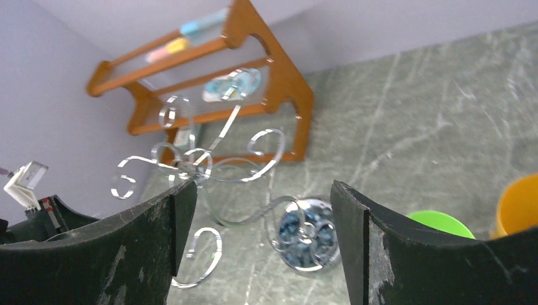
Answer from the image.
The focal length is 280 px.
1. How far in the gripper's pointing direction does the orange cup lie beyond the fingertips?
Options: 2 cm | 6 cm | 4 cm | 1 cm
6 cm
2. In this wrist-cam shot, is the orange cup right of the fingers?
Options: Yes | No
Yes
